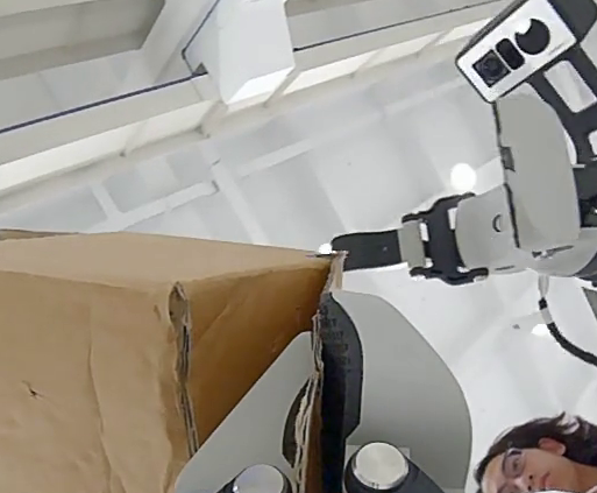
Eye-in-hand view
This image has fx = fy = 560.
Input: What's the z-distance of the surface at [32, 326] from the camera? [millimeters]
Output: Somewhere near 121 mm.
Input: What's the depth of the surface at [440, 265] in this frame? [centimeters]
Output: About 30.4 cm from the camera.
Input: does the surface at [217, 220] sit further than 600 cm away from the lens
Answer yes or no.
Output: no
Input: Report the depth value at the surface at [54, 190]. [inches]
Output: The depth is 133.5 in.
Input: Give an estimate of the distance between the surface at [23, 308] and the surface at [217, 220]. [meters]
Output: Somewhere around 3.766 m.
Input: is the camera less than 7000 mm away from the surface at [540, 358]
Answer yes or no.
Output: yes
